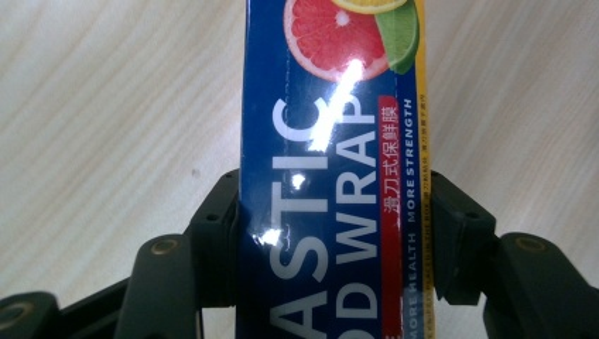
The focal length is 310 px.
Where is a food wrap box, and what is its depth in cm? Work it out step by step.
Position in the image: (335, 277)
Edge pixels: (240, 169), (428, 169)
Size in the image = 428 - 240 = 188 px
Real size ≈ 4.0 cm
Distance = focal length × real size / size in the image = 310 × 4.0 / 188 = 6.6 cm
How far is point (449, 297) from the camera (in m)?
0.071
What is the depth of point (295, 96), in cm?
6.4
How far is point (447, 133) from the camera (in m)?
0.136
